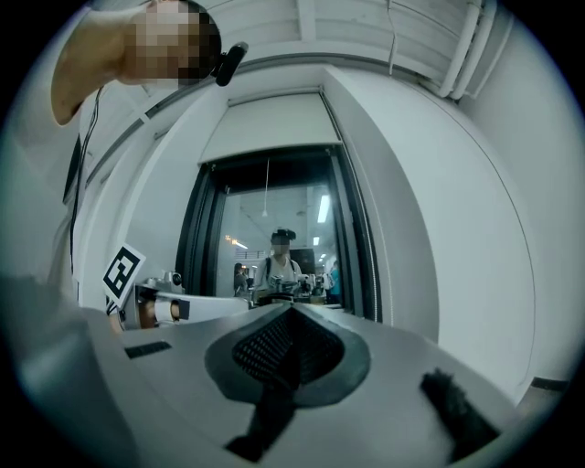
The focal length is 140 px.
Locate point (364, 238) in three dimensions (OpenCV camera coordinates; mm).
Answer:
(234, 15, 434)

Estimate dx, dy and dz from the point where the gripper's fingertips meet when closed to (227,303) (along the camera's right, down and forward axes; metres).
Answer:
(-0.067, 0.023, 0.027)

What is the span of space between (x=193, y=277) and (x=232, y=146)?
65.5cm

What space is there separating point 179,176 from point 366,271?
2.736 feet

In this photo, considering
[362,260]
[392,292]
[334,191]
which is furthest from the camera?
[334,191]

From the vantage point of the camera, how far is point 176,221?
1.552 feet

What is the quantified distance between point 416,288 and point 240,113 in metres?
1.24

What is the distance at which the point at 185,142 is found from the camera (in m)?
0.48

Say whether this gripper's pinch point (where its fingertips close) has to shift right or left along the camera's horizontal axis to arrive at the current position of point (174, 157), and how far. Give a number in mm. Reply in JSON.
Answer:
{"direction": "left", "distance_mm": 509}

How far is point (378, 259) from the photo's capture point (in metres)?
0.40

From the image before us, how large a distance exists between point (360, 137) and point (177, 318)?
0.66 metres

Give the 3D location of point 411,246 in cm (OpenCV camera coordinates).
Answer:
(25.1, 2.7, 24.4)

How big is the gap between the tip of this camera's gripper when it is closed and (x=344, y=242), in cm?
44.1

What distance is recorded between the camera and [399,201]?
0.28 meters

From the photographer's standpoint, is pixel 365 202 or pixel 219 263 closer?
pixel 365 202

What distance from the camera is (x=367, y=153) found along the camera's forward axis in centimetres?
39.9

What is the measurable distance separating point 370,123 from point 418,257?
40.3 cm

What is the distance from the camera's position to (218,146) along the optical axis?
62.4cm

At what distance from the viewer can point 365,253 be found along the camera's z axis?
1.398ft

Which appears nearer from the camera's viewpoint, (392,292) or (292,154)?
(392,292)

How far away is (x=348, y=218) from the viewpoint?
498 mm

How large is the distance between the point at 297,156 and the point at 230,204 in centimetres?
48.7

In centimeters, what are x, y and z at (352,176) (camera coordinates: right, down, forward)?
(23.5, -23.0, 51.4)

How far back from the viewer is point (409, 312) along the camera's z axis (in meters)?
0.24

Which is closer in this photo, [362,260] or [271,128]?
[362,260]

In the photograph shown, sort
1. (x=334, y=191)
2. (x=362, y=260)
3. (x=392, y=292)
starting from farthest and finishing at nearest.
1. (x=334, y=191)
2. (x=362, y=260)
3. (x=392, y=292)

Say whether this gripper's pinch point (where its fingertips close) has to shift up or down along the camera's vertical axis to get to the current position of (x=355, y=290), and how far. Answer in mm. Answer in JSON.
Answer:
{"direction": "down", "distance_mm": 137}
